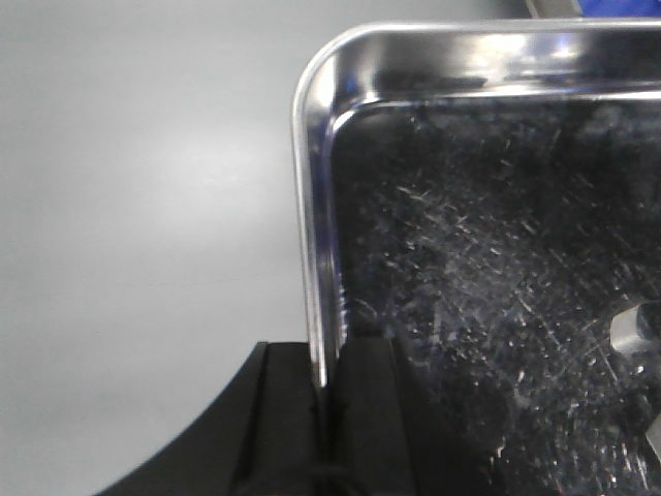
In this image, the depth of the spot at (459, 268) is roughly 13.4 centimetres.
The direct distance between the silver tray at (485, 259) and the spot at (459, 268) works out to 0.8 centimetres.
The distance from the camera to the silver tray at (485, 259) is 13.5 centimetres.
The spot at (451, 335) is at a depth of 13.1 centimetres.
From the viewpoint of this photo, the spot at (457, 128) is 14.1 centimetres away.
